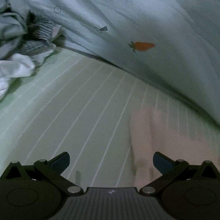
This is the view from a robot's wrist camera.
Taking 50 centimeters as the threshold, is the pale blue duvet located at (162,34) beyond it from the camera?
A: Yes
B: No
B

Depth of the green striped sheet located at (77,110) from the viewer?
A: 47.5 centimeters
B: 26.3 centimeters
B

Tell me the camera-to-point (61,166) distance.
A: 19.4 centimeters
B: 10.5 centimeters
B

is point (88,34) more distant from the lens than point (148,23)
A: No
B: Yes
B

